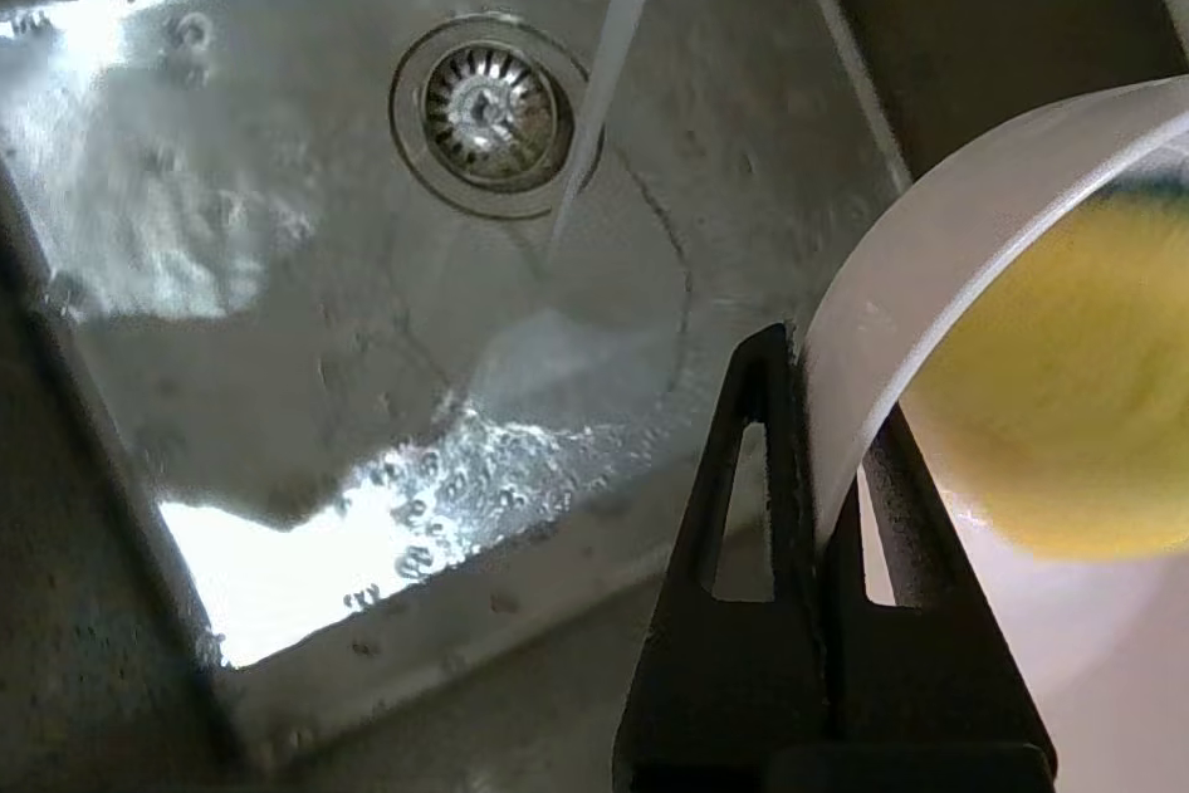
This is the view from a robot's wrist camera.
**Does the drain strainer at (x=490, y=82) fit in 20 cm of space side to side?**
yes

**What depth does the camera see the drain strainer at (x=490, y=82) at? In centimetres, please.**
approx. 46.7 cm

